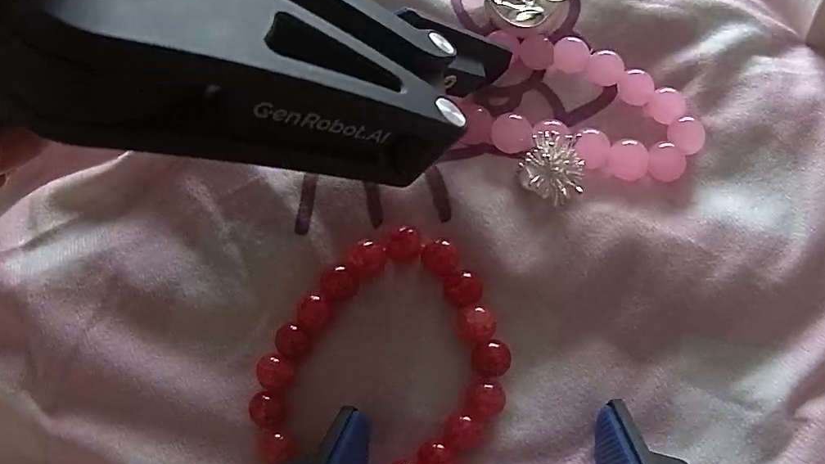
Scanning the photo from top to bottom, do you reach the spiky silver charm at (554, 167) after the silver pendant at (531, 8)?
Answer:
yes
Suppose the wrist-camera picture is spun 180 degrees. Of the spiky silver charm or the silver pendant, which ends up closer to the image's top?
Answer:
the spiky silver charm
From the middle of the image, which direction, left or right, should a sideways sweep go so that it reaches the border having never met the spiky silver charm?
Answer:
left
